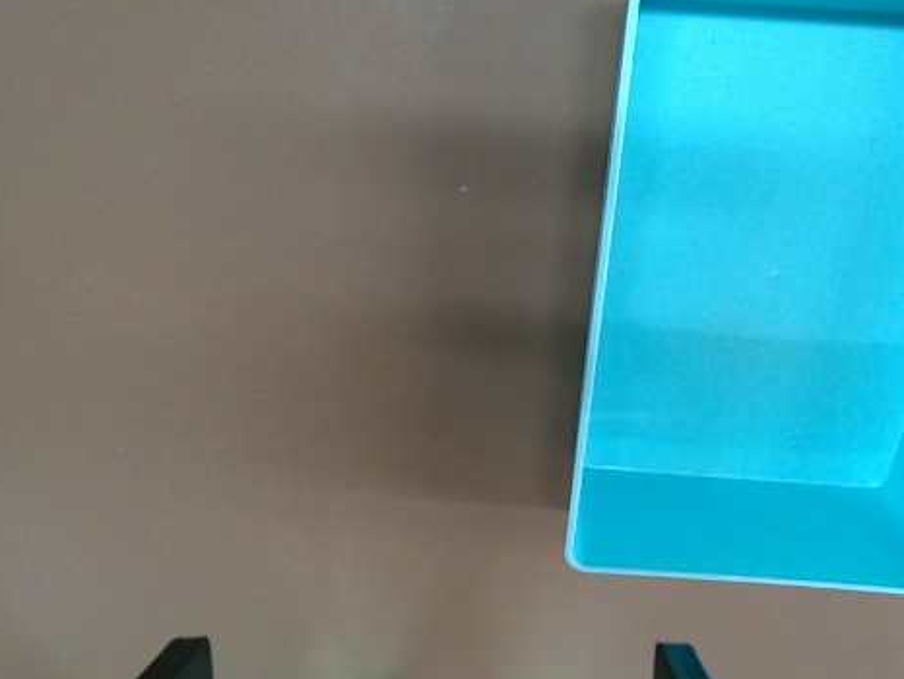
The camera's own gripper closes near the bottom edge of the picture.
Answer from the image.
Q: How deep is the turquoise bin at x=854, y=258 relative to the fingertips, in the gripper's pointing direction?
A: 30.4 centimetres.
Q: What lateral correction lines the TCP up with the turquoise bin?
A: 23.6 centimetres to the right.
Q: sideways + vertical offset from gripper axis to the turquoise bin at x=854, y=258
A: 23.6 centimetres to the right, 10.5 centimetres up.
